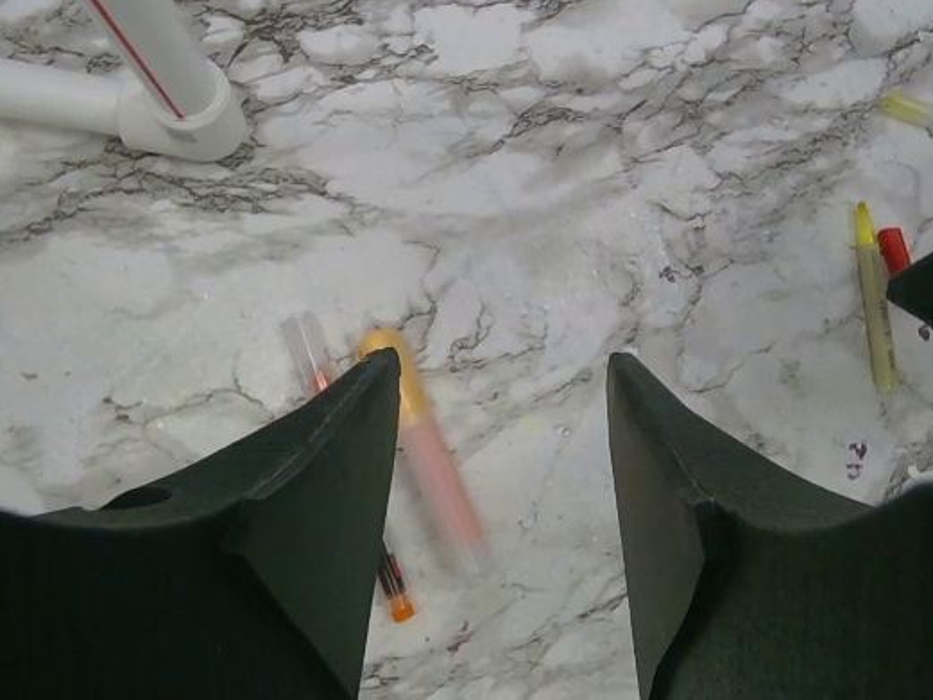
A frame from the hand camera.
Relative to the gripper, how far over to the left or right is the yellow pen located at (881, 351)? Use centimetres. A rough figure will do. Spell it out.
right nineteen centimetres

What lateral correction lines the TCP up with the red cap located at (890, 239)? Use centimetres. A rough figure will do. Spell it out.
right twenty centimetres

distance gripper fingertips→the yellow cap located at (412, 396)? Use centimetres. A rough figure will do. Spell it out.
eighteen centimetres

